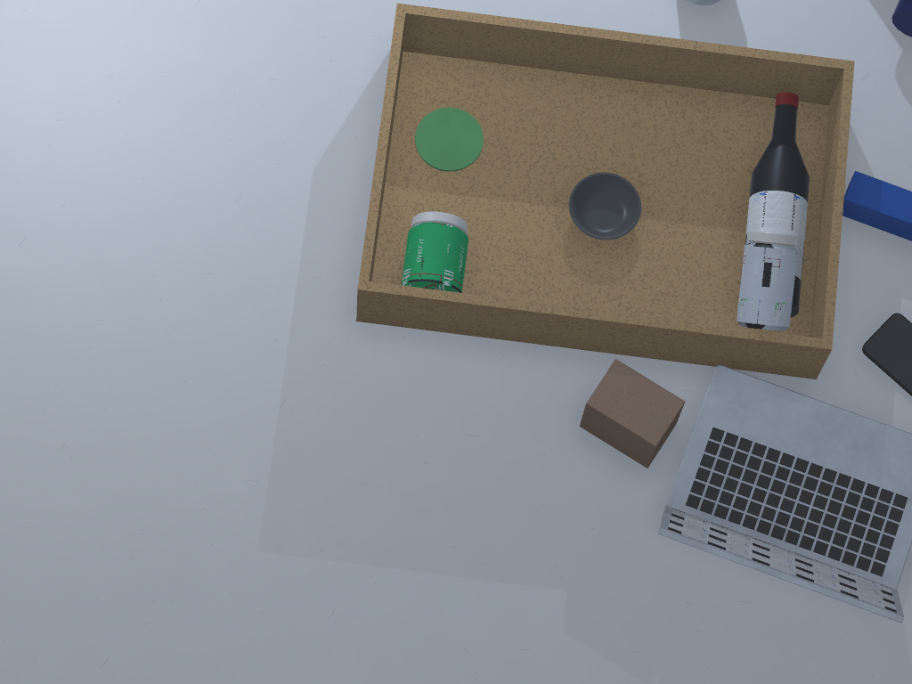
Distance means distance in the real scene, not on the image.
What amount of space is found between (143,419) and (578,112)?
2.331 ft

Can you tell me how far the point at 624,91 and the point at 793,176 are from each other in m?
0.27

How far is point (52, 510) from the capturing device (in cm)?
358.9

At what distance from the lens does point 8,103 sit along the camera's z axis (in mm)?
3767

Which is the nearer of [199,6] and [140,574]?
[140,574]

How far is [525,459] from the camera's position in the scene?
3639 mm

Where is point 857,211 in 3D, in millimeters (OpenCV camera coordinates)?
(526, -171, 3740)

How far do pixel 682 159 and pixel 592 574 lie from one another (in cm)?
58.1

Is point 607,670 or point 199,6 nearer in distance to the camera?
point 607,670

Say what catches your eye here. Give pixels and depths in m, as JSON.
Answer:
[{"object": "box", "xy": [631, 413], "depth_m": 3.563}, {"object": "bowl", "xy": [605, 206], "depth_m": 3.751}]

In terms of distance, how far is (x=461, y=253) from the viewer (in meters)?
3.66

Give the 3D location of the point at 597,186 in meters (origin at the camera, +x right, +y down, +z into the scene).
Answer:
(0.186, -0.204, 3.750)

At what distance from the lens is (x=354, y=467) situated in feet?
11.89

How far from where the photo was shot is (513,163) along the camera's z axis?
376.9 centimetres

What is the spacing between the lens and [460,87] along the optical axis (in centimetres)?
380.1

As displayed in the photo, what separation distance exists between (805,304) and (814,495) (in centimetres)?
26.2

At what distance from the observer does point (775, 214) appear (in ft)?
12.07
